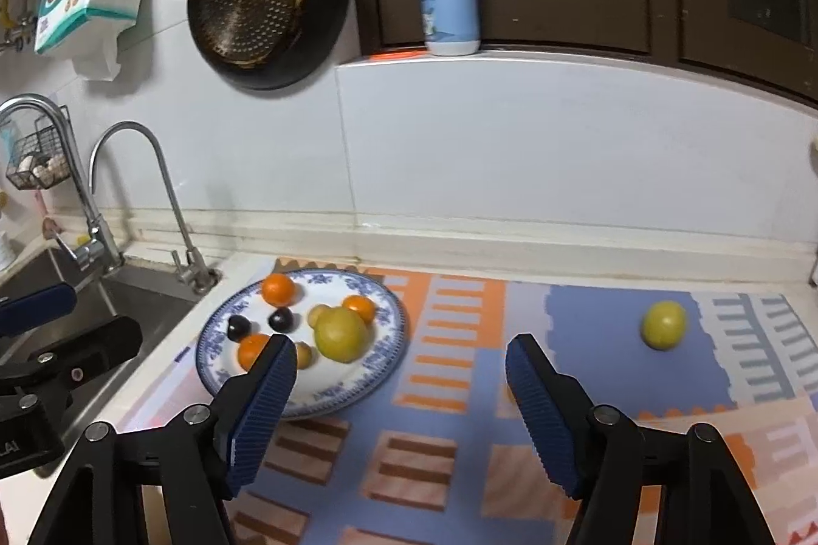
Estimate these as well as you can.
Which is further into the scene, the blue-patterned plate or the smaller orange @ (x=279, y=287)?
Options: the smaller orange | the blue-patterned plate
the smaller orange
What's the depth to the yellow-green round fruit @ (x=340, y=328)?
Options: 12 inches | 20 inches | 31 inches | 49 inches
12 inches
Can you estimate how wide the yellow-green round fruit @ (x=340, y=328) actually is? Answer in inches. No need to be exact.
2 inches.
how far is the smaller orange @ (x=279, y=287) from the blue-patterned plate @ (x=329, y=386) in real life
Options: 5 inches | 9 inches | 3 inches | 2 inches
5 inches
